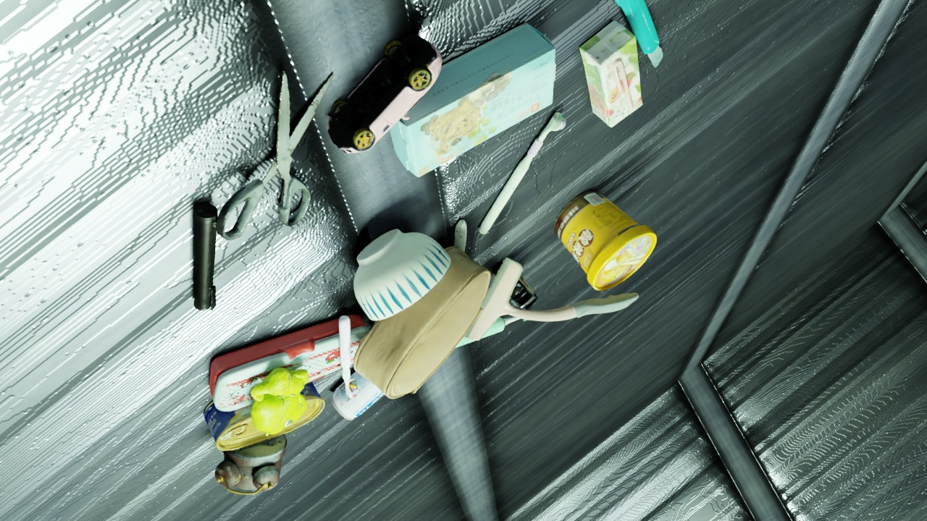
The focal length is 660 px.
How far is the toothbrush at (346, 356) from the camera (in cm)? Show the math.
Opposite edges: (345, 315), (349, 397)
Actual size across the line of sight ≈ 10.4 cm
Size in the image = sqrt((349 - 345)^2 + (397 - 315)^2) = 82 px
Distance = focal length * actual size / size in the image = 660 * 10.4 / 82 = 83.7 cm
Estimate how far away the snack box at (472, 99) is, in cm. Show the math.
Opposite edges: (392, 144), (555, 51)
Actual size across the line of sight ≈ 18.4 cm
Size in the image = sqrt((555 - 392)^2 + (144 - 51)^2) = 188 px
Distance = focal length * actual size / size in the image = 660 * 18.4 / 188 = 64.6 cm
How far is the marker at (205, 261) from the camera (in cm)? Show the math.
Opposite edges: (205, 199), (205, 309)
Actual size across the line of sight ≈ 10.3 cm
Size in the image = 309 - 199 = 110 px
Distance = focal length * actual size / size in the image = 660 * 10.3 / 110 = 61.8 cm
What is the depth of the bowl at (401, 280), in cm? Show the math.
Opposite edges: (356, 299), (438, 242)
Actual size across the line of sight ≈ 11.4 cm
Size in the image = sqrt((438 - 356)^2 + (299 - 242)^2) = 100 px
Distance = focal length * actual size / size in the image = 660 * 11.4 / 100 = 75.2 cm
